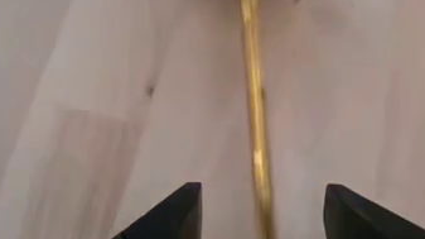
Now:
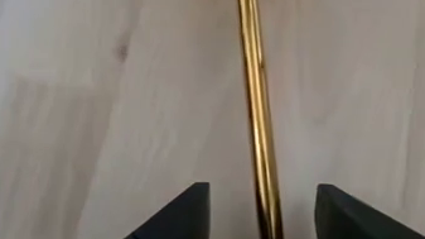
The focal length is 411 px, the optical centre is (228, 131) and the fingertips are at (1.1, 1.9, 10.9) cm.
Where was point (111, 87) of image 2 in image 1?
[141, 118]
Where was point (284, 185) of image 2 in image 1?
[278, 200]
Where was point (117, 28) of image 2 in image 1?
[146, 70]
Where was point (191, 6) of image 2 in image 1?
[205, 53]
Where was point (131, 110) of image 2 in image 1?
[157, 137]
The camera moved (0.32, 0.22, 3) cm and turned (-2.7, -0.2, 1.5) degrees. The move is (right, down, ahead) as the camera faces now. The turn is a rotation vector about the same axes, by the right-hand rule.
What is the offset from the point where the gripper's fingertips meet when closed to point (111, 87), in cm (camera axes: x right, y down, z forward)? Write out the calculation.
In image 1: (141, 118)
Lens distortion: small
With the camera's turn undone = (141, 118) rotated by (2.7, 0.2, -1.5) degrees = (142, 101)
Parallax in x = 142 - 111 = 31 px
Pixels from centre = 142 - 228 = -86 px
Depth = (focal length × move right - pixels from centre × move ahead) / parallax = (411 × 0.32 - (-86) × 3) / 31 = (131.52 - (-258)) / 31 = 389.52 / 31 = 12.6 cm
Right of the camera = (x - centre x) × depth / focal length = (111 - 228) × 12.6 / 411 = -3.6 cm
Down from the camera = (y - centre y) × depth / focal length = (87 - 131) × 12.6 / 411 = -1.3 cm
From the fingertips = (right, down, depth) - fingertips = (-3.6, -1.3, 12.6) - (1.1, 1.9, 10.9) = (-4.7, -3.2, 1.7) cm
Between the fingers? no
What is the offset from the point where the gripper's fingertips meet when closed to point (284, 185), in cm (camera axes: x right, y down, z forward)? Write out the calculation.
In image 1: (278, 200)
Lens distortion: small
With the camera's turn undone = (278, 200) rotated by (2.7, 0.2, -1.5) degrees = (281, 179)
Parallax in y = 179 - 185 = -6 px, too small to triangulate
Depth by eye ≈ 12.2 cm
Right of the camera = (x - centre x) × depth / focal length = (284 - 228) × 12.2 / 411 = 1.7 cm
Down from the camera = (y - centre y) × depth / focal length = (185 - 131) × 12.2 / 411 = 1.6 cm
From the fingertips = (right, down, depth) - fingertips = (1.7, 1.6, 12.2) - (1.1, 1.9, 10.9) = (0.6, -0.3, 1.3) cm
Between the fingers? maybe
